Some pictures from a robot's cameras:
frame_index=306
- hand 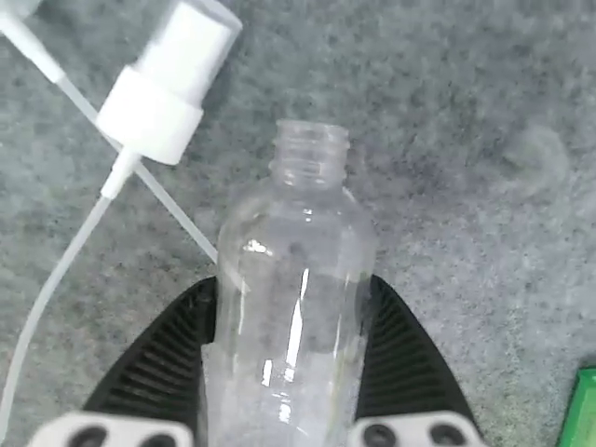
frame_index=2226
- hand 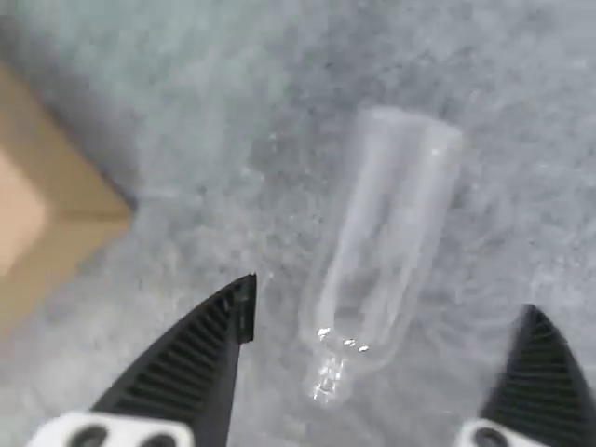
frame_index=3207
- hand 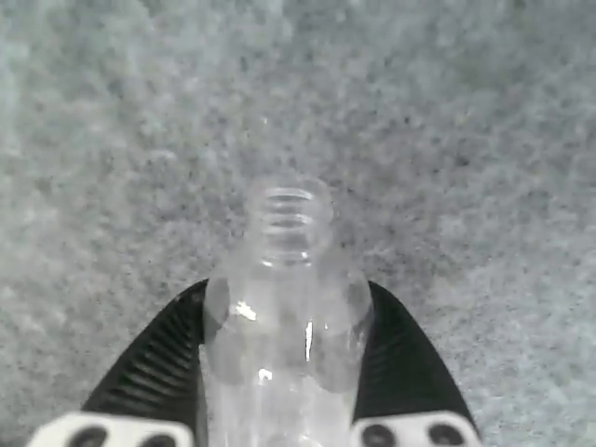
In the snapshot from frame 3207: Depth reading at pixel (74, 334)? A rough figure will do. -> Somewhere near 14 cm.
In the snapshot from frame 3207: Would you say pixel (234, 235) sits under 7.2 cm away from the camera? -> No
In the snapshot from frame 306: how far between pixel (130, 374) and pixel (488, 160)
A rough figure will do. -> Estimated: 12 cm.
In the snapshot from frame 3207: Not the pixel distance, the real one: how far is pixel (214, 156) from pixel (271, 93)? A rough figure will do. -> Approximately 2 cm.
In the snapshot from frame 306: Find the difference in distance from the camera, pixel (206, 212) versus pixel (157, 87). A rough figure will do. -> It's 3 cm farther away.
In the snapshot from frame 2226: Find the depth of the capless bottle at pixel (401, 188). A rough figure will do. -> 18 cm from the camera.
